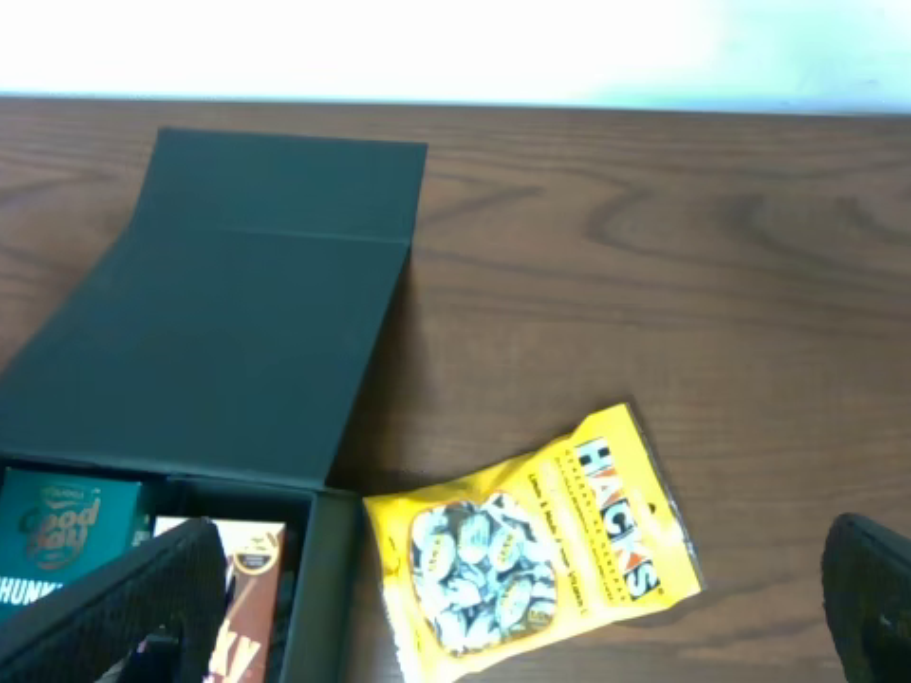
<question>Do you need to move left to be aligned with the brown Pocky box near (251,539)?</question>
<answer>Yep.</answer>
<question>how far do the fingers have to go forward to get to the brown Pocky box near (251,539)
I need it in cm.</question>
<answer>19.0 cm.</answer>
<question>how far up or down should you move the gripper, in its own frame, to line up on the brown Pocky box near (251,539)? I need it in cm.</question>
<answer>Down: 17.2 cm.</answer>
